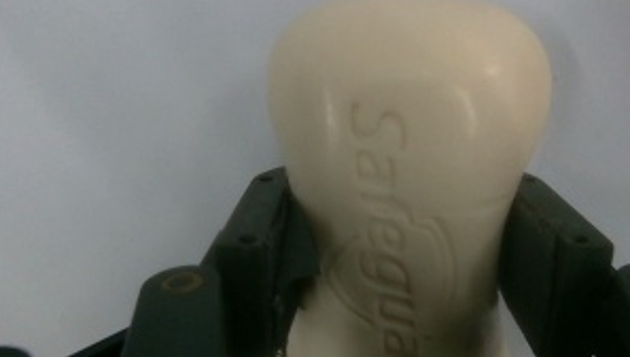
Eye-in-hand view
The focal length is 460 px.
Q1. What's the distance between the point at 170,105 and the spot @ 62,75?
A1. 27 mm

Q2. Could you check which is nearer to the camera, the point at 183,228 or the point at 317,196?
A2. the point at 317,196

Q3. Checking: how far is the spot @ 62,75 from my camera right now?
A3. 114 mm

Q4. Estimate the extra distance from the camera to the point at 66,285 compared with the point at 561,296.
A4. 60 mm

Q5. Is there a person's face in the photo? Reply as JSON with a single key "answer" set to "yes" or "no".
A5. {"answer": "no"}

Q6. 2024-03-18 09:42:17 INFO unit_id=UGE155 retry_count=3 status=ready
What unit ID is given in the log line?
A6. The unit ID in the log line is UGE155.

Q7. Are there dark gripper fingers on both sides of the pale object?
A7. Yes, on both sides.

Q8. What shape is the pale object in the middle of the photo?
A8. Rounded, with a wide top narrowing to a waist.

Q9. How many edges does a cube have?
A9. Twelve edges.

